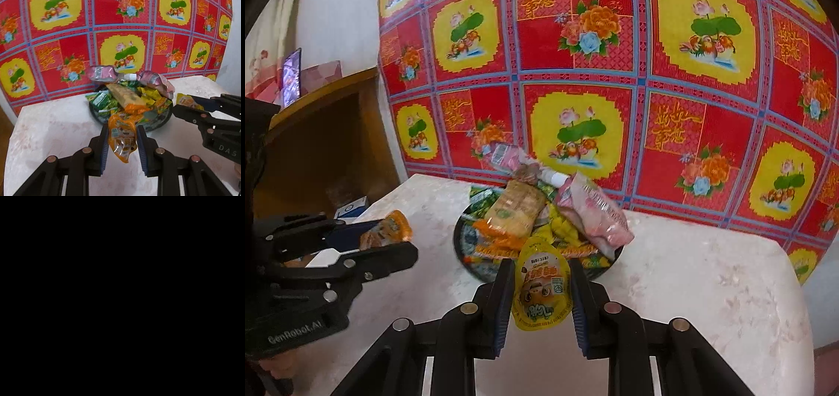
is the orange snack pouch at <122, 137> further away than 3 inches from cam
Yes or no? Yes
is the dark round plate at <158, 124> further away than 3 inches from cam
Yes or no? Yes
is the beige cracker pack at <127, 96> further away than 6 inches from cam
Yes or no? Yes
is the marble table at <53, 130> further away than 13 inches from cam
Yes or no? No
